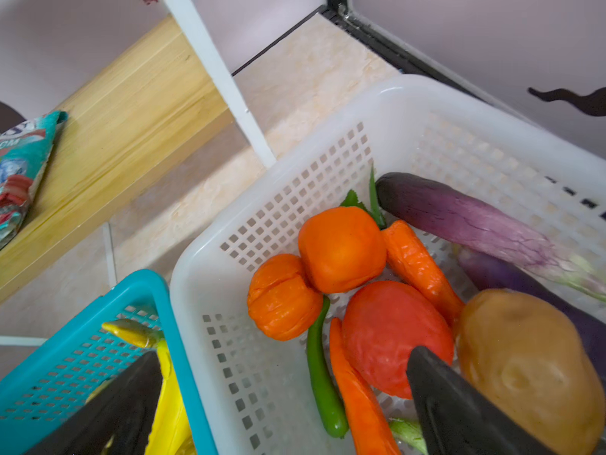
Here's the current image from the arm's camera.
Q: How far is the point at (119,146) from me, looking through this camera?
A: Maybe 19.7 centimetres.
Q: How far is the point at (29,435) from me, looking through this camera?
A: Maybe 25.2 centimetres.
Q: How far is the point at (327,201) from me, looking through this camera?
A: Maybe 25.5 centimetres.
